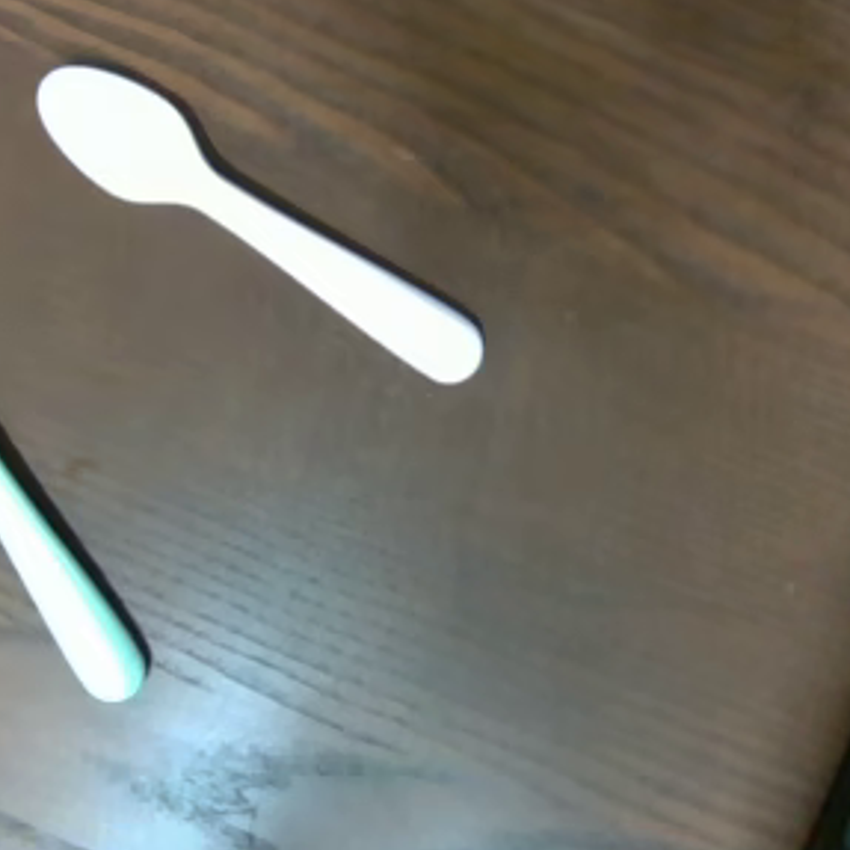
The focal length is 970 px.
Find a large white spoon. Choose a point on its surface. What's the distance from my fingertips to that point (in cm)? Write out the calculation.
Where the fingertips would meet: at (410, 846), depth ≈ 9.5 cm
Large white spoon: at (122, 131), depth ≈ 30.6 cm
Ahead = object depth - fingertip depth = 30.6 - 9.5 = 21.1 cm
Right of the fingertips ≈ -9.4 cm
Down from the fingertips ≈ -15.3 cm
Distance = sqrt(ahead^2 + right^2 + down^2) = sqrt(21.1^2 + (-9.4)^2 + (-15.3)^2) = 27.7 cm
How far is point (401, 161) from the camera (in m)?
0.312
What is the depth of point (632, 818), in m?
0.336
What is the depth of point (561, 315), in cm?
31.8
